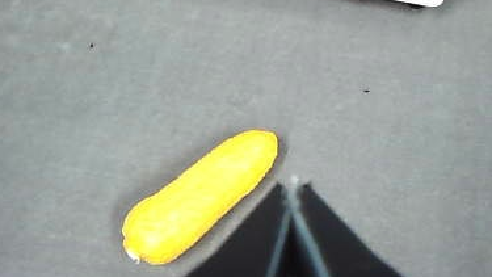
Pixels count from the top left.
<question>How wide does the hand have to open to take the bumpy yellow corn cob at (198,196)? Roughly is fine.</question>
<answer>The breadth of the bumpy yellow corn cob at (198,196) is about 4 centimetres.</answer>
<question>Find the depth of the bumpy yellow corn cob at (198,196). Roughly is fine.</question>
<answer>The camera is separated from the bumpy yellow corn cob at (198,196) by 41 centimetres.</answer>
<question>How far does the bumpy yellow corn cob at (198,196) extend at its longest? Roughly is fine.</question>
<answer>From one end to the other, the bumpy yellow corn cob at (198,196) is roughly 13 centimetres.</answer>
